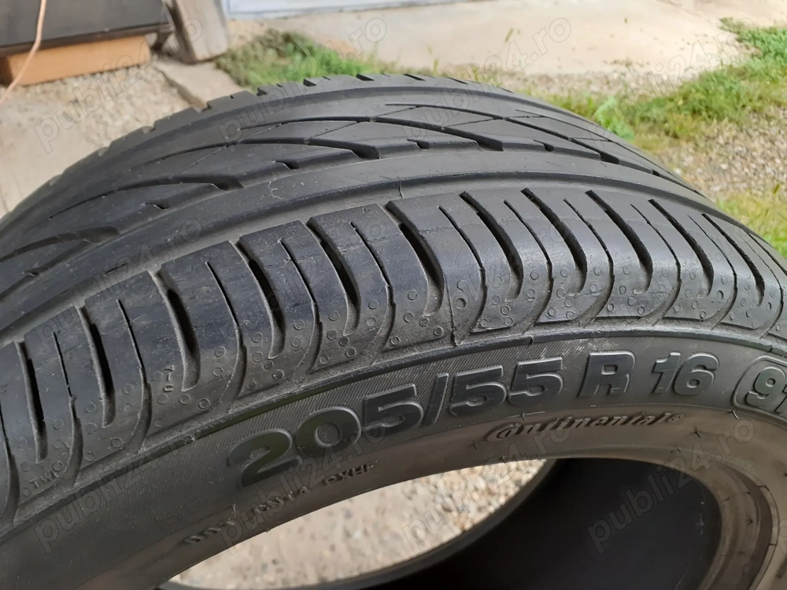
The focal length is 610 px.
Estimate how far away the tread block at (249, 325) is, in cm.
19.2
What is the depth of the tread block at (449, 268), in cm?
20.0
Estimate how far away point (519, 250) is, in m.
0.198
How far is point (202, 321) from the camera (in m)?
0.183
